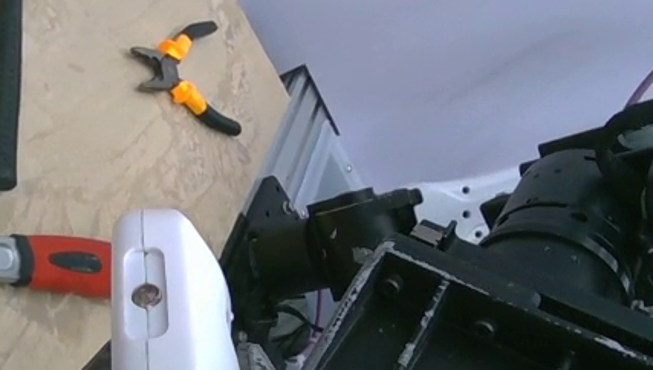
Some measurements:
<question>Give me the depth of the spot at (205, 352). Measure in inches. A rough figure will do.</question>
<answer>Somewhere near 4 in.</answer>
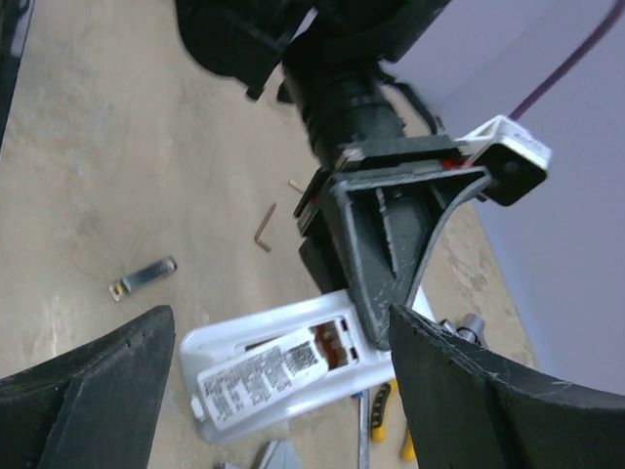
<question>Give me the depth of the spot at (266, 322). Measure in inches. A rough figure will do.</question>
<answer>Somewhere near 8 in.</answer>
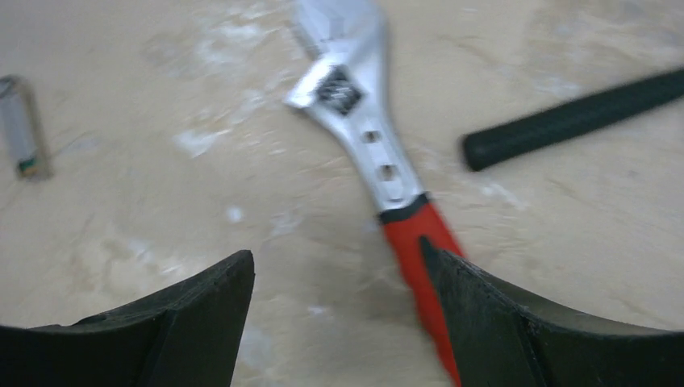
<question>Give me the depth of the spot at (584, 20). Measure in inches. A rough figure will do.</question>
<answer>Somewhere near 7 in.</answer>
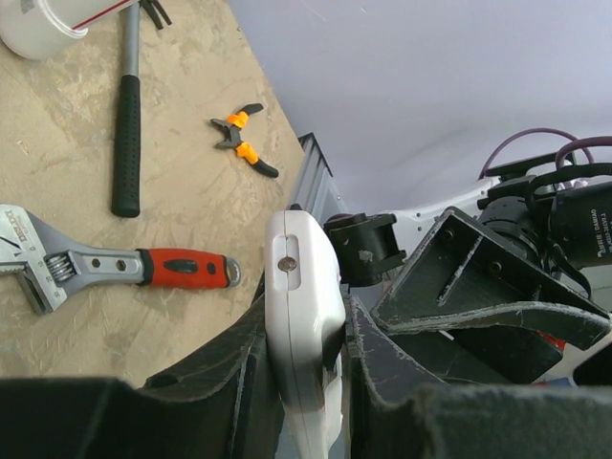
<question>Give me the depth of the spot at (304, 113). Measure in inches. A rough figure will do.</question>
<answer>Somewhere near 29 in.</answer>
